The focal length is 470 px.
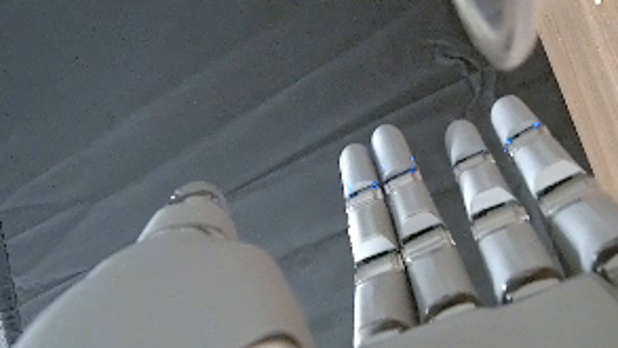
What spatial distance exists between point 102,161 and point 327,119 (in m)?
0.354

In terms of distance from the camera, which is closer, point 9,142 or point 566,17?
point 566,17

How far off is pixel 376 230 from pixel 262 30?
0.567m

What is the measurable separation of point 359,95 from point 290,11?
0.149 m

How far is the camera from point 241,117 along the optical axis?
659 mm

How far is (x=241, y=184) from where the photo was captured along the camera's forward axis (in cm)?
64.8

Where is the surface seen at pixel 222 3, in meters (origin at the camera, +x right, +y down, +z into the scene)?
(-0.114, -0.218, 0.691)

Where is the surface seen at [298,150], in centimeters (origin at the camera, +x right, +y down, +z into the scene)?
(-0.9, -2.7, 62.0)

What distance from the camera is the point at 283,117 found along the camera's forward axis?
2.077 ft

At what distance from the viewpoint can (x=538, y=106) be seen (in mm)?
509

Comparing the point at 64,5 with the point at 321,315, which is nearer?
the point at 321,315

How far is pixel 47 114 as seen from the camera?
2.612 ft

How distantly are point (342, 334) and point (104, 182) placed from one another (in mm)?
410

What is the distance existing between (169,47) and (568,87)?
538 mm

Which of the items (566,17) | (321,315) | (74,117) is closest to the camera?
(566,17)

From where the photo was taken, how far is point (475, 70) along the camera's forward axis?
21.27 inches

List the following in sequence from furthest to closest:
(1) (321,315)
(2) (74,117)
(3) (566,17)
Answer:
(2) (74,117), (1) (321,315), (3) (566,17)

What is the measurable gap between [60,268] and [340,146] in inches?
18.14

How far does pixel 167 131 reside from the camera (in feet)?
2.308

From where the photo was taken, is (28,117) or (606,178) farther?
(28,117)

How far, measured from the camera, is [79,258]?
739 mm

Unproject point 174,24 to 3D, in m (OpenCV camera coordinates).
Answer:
(-0.186, -0.196, 0.719)

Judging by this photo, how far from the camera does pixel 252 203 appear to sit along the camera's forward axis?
0.638 m
